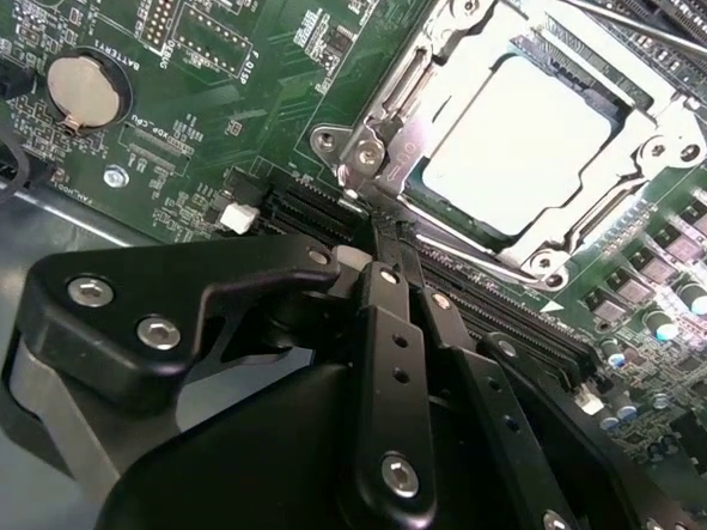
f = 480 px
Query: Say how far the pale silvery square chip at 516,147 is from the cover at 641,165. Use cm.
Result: approximately 3.9 centimetres
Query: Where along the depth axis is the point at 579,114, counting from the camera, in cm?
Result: approximately 12.8 centimetres
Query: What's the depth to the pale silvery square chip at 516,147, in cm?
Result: approximately 13.5 centimetres
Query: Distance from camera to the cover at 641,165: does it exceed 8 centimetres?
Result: yes
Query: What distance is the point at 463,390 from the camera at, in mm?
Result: approximately 91 millimetres
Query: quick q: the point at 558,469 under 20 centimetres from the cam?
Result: yes
